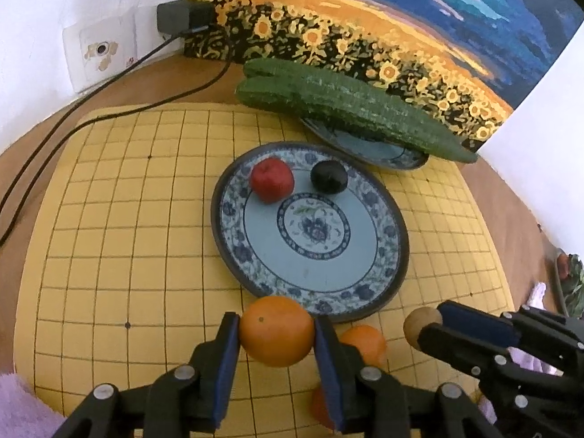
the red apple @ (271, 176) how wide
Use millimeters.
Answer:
29 mm
